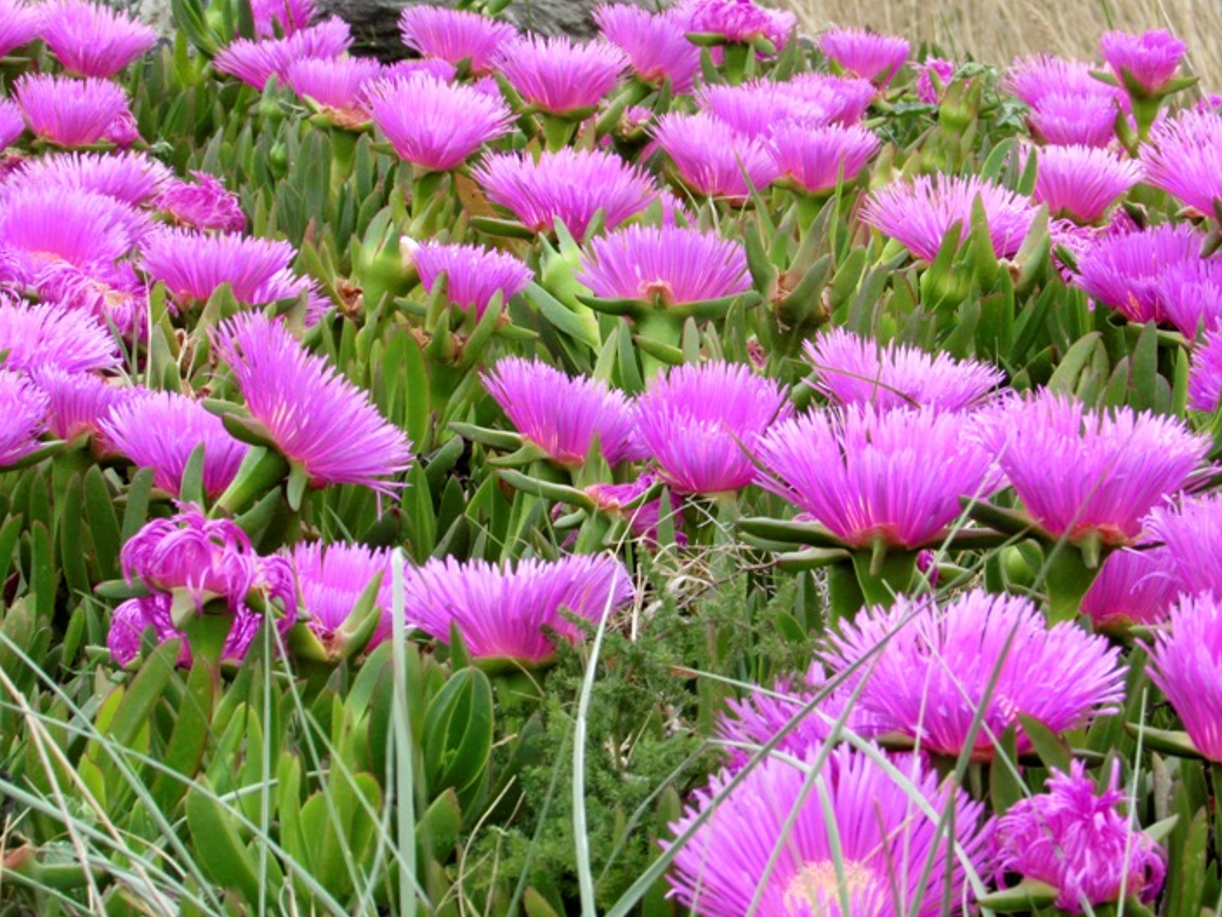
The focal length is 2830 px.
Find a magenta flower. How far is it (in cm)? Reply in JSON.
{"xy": [971, 671], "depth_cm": 88.5}
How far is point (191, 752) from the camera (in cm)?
98.6
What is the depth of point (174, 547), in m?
0.995
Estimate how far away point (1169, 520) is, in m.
0.953
